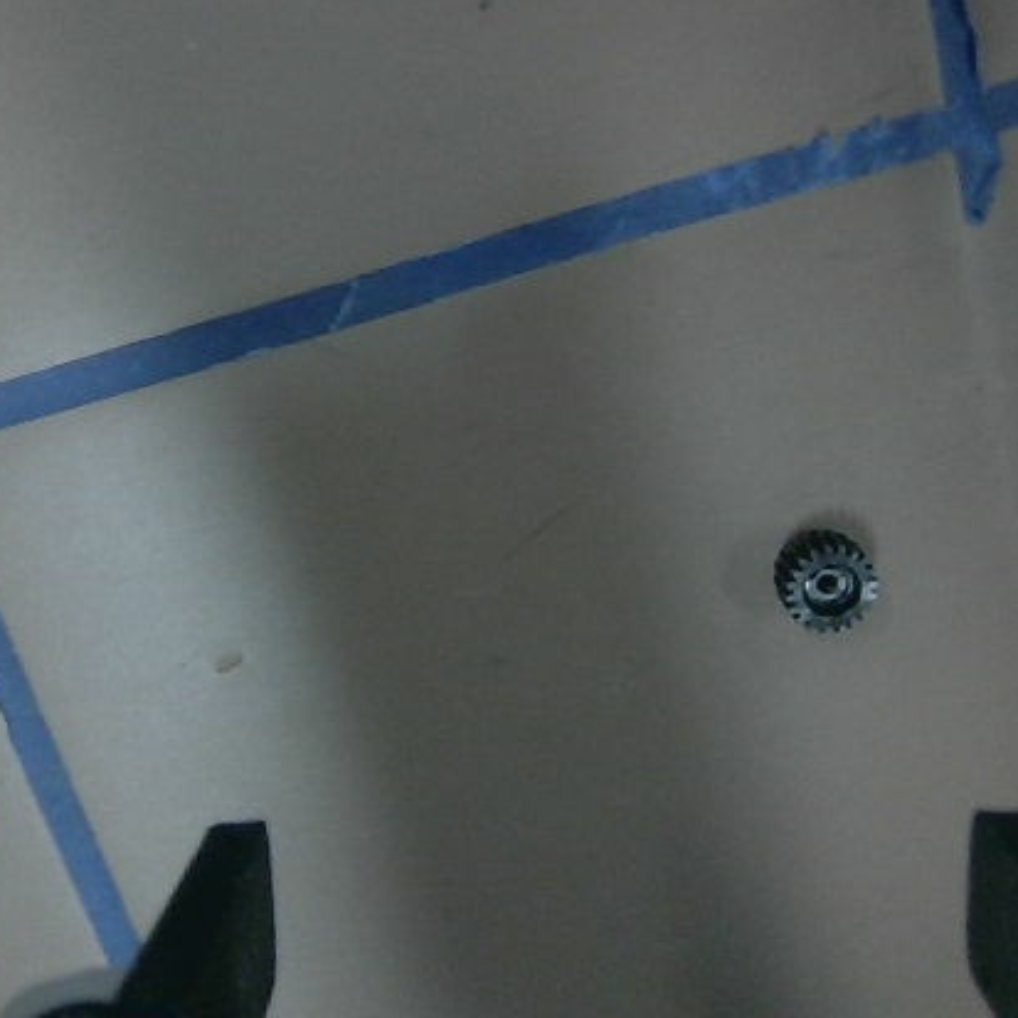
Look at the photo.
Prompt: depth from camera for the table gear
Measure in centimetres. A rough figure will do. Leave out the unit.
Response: 25

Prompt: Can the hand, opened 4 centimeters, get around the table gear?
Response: Yep

